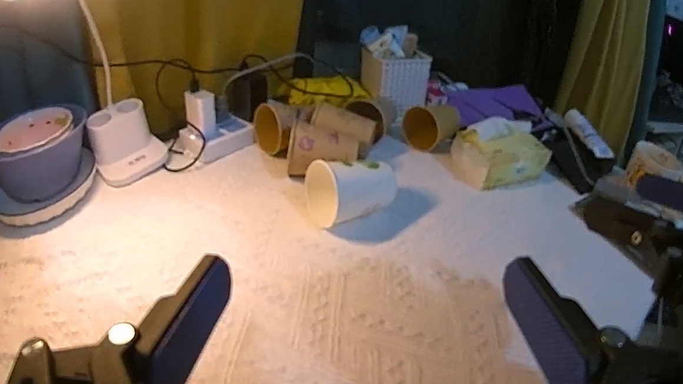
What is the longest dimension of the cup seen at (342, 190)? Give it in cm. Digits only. 9.7
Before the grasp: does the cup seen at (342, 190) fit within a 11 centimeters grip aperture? yes
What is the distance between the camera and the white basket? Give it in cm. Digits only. 58.3
